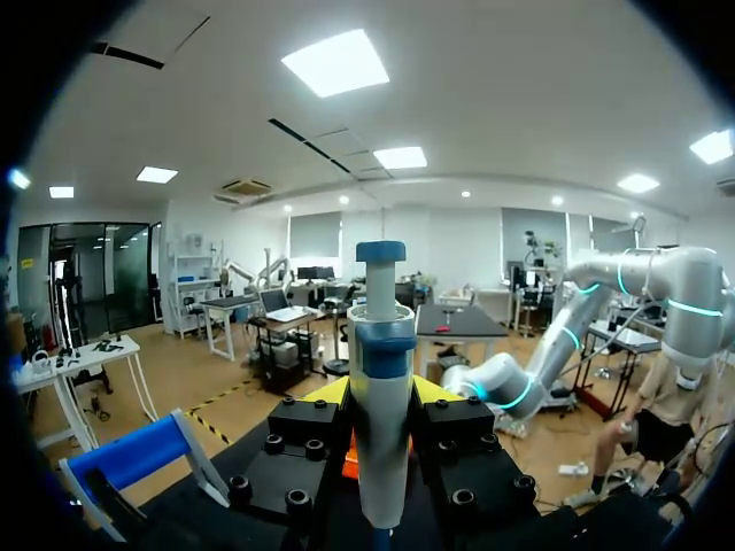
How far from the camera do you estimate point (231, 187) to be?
3339mm

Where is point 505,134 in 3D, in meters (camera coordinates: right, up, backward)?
(1.308, 1.580, -1.913)

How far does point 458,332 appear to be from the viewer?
1730mm

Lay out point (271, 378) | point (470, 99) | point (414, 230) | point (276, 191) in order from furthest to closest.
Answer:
point (414, 230), point (276, 191), point (271, 378), point (470, 99)

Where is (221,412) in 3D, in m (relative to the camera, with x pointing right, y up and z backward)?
(-1.389, -1.102, -1.600)

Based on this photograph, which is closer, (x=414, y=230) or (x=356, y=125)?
(x=356, y=125)

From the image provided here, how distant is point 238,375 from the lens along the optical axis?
2326mm

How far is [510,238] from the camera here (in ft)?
15.051

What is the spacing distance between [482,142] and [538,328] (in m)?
3.533

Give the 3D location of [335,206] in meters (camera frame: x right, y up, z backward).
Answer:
(-0.954, 1.785, -5.100)

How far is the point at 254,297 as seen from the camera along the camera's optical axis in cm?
328.1

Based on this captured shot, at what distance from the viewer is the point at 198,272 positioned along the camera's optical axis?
3.869m

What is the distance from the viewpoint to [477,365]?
2.715m

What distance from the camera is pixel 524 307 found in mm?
3778

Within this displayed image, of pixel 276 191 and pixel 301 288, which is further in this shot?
pixel 301 288

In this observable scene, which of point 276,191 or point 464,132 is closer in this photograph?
point 464,132

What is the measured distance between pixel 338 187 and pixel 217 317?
122.08 inches

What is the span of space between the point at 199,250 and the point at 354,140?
3.689 metres

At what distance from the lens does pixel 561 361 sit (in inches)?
17.32

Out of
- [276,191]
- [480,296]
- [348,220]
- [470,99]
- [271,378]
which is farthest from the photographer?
[348,220]

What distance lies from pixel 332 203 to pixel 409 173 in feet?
6.819

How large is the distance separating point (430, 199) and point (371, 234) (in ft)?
5.194

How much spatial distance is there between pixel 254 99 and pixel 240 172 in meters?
1.851
